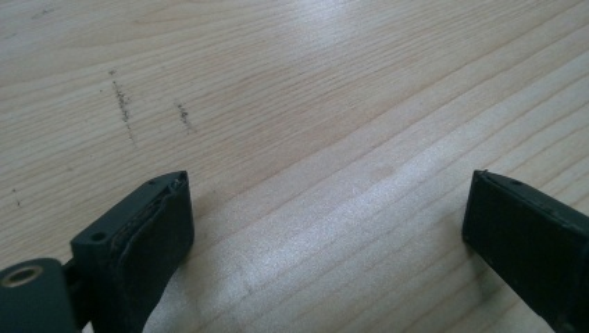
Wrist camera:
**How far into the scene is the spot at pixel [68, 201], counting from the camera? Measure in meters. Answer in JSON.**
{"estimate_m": 0.105}

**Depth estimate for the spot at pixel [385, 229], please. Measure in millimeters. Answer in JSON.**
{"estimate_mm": 99}

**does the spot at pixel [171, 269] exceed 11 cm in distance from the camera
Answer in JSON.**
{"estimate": false}

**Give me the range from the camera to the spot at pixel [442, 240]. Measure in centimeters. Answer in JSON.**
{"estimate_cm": 9.7}

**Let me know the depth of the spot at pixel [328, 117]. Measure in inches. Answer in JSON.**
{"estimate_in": 4.7}

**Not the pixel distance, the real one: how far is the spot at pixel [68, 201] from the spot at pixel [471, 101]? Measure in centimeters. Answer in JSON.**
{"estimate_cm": 15.6}

